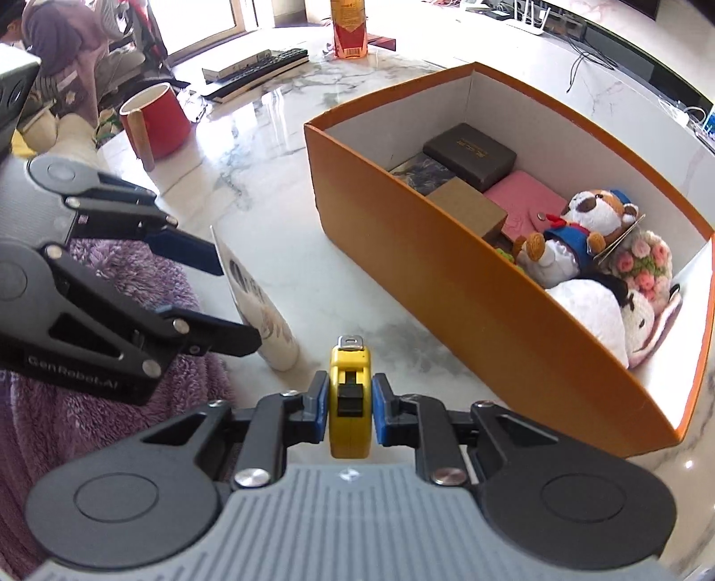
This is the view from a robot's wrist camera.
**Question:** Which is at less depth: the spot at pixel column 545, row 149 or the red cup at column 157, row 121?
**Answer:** spot at pixel column 545, row 149

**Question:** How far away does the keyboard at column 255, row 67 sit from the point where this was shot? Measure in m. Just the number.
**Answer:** 0.470

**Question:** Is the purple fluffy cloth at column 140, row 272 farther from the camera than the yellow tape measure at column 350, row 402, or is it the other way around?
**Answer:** purple fluffy cloth

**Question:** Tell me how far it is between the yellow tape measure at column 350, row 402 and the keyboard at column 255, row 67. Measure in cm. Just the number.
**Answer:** 59.1

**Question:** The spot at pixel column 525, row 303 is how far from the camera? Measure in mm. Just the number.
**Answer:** 145

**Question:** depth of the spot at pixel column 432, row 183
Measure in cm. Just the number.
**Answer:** 29.3

